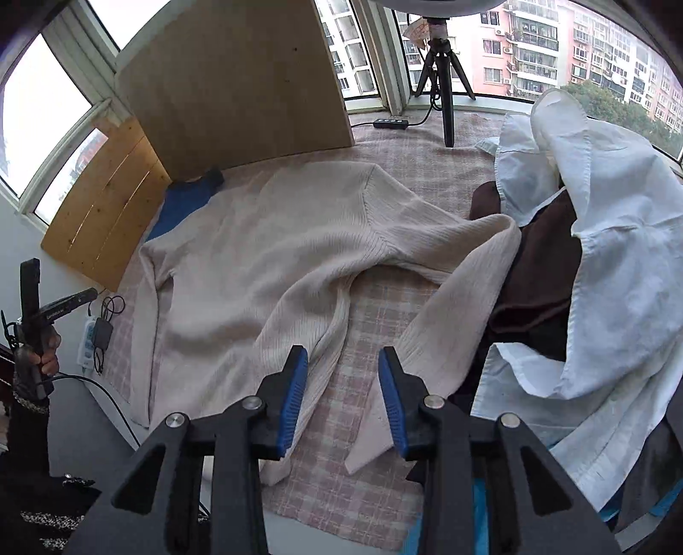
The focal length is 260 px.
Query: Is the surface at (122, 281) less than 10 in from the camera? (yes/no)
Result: no
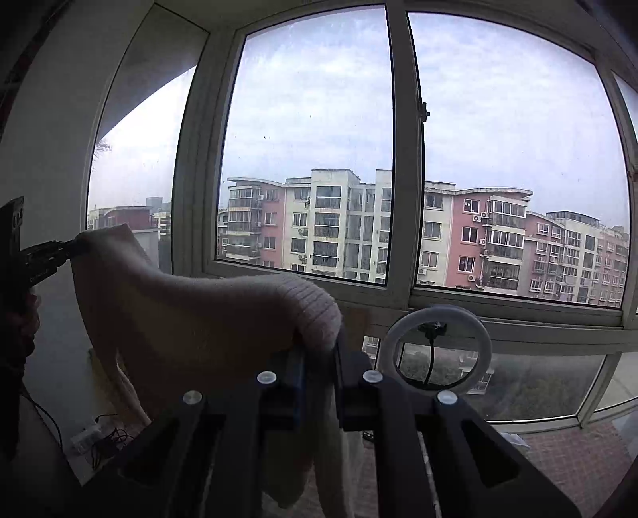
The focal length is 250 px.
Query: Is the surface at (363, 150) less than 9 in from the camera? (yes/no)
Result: no
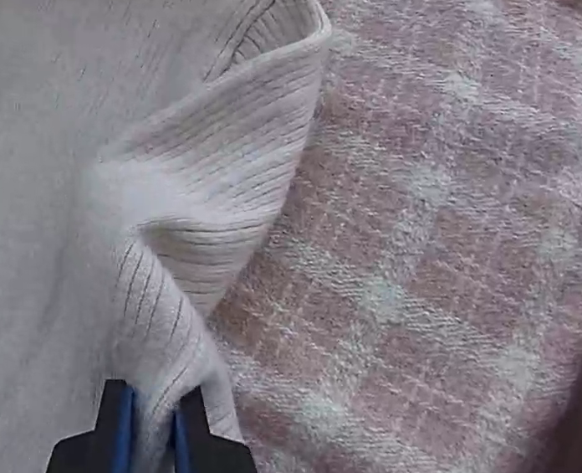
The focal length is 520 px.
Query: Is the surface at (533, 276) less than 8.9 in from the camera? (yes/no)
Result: yes
